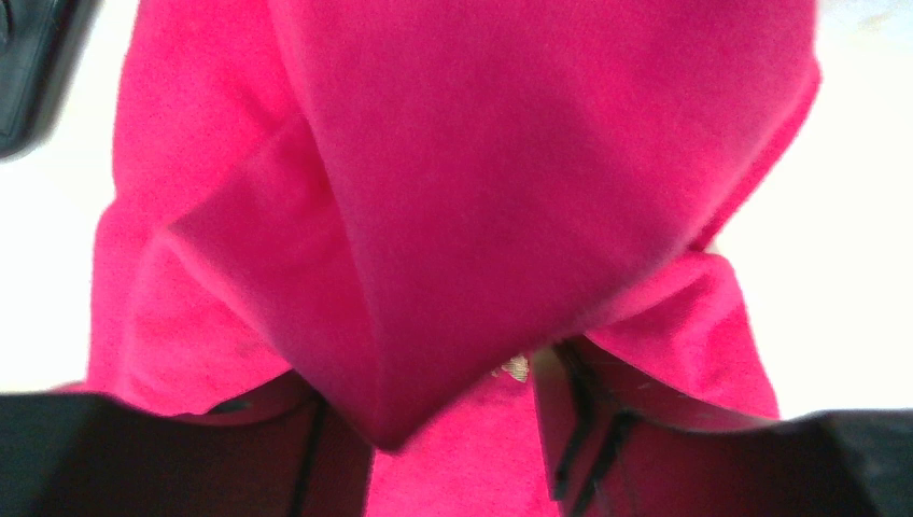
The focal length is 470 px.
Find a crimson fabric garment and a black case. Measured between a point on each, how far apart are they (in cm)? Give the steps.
Crimson fabric garment: pixel (435, 182), depth ≈ 11.3 cm
Black case: pixel (42, 24), depth ≈ 13.6 cm
Difference across the image ≈ 12.8 cm
Depth difference = 13.6 - 11.3 = 2.3 cm
Total distance = √(difference across the image² + depth difference²) = √(12.8² + 2.3²) = 13.0 cm
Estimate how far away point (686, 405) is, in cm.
7.3
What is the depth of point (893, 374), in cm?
13.7
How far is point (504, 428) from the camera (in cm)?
17.1
